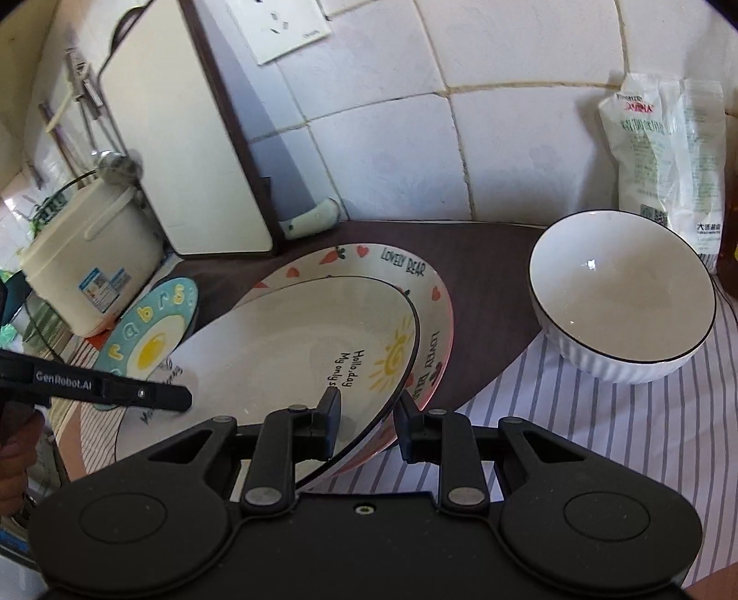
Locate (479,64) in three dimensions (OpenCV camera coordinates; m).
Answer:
(0.086, -0.190, 0.194)

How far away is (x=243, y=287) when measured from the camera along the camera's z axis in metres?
0.364

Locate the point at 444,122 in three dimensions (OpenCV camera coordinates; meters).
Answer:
(0.067, -0.164, 0.248)

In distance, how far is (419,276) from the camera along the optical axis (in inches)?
9.40

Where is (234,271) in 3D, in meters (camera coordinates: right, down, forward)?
(-0.159, -0.059, 0.398)

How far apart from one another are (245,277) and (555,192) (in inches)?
13.09

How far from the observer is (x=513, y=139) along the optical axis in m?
0.231

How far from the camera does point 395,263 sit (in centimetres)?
26.0

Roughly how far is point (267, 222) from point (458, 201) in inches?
7.98

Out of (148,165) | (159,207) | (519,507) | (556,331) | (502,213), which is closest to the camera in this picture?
(519,507)

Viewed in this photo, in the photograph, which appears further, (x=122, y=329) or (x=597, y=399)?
(x=122, y=329)

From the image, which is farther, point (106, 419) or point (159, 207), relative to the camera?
point (159, 207)

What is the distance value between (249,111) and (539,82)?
0.947 ft

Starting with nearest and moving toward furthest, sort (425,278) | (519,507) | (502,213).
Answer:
(519,507)
(425,278)
(502,213)

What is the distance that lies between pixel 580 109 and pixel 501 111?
0.065m

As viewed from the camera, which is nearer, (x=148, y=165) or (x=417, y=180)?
(x=417, y=180)

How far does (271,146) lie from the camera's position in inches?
13.50

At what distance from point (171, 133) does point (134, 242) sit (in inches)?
9.29

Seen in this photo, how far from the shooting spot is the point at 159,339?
367 millimetres

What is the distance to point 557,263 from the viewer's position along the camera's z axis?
0.182 metres

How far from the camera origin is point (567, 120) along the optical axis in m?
0.194

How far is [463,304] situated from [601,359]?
0.413 ft

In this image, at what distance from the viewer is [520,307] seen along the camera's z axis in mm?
225
